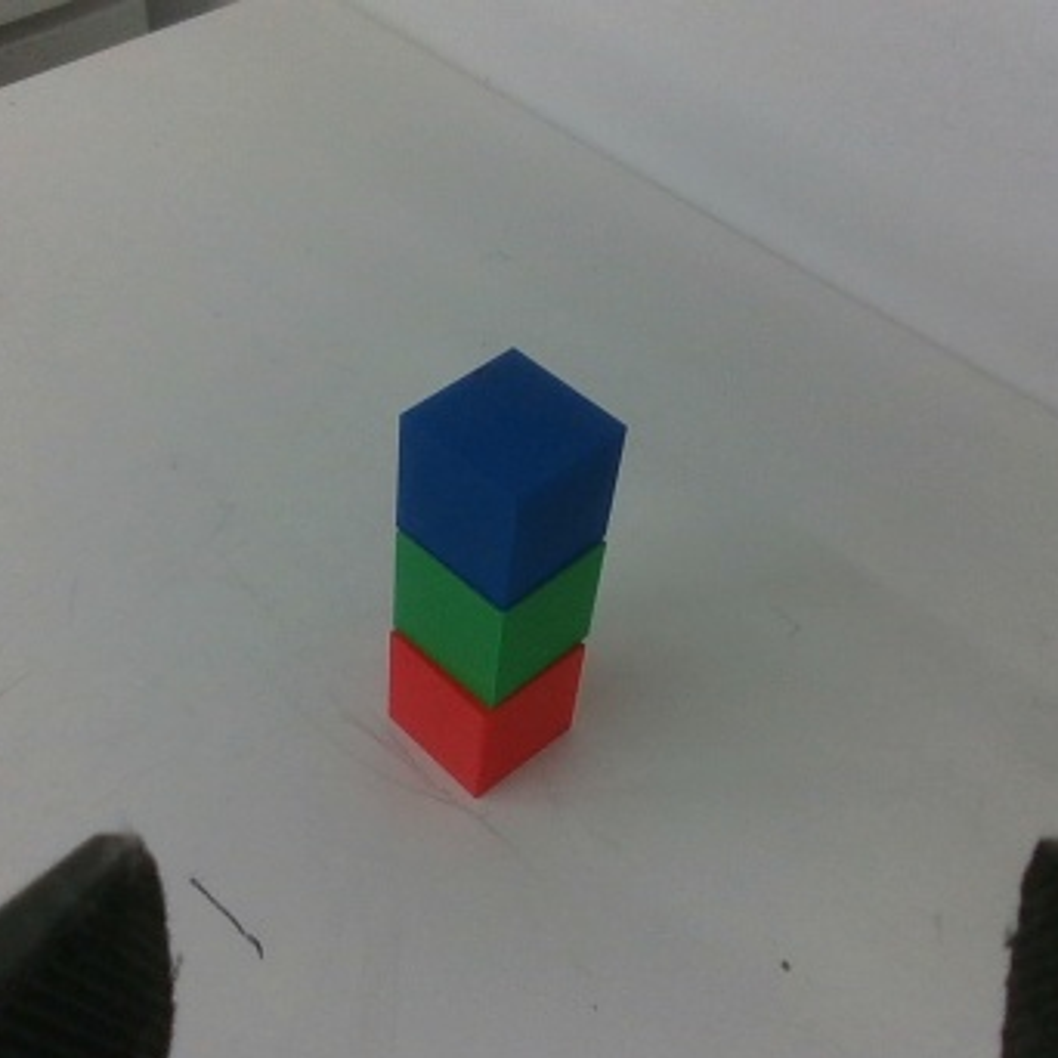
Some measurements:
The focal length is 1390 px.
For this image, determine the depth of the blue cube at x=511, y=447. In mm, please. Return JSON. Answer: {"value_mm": 417}
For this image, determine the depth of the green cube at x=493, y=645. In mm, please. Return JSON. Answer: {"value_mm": 451}
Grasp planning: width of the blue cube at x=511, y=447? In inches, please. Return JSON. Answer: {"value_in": 2.8}
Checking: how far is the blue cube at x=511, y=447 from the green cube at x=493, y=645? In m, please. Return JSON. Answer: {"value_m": 0.070}
